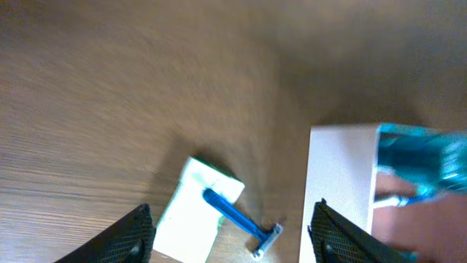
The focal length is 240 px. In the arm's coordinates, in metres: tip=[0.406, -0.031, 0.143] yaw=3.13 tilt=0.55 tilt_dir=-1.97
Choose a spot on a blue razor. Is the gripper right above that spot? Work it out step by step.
Blue razor: at (217, 201)
Where the gripper would land: (202, 176)
Offset right in the picture ≈ 0.011 m
Offset up in the picture ≈ -0.020 m
Picture right, in the arm's axes = (cos(yaw), sin(yaw)) = (cos(3.13), sin(3.13)) = (-1.000, 0.012)
Picture up, in the arm's axes = (-sin(yaw), cos(yaw)) = (-0.012, -1.000)
Move = offset right × picture right + offset up × picture up = 0.011 × (-1.000, 0.012) + (-0.020) × (-0.012, -1.000) = (-0.011, 0.020) m
Target = tip + move = (0.406, -0.031) + (-0.011, 0.020) = (0.395, -0.011) m
Distance to move = √((-0.011)² + 0.020²) = 0.023 m
Lined up (within 0.02 m)? 0.023 ≥ 0.02, so no
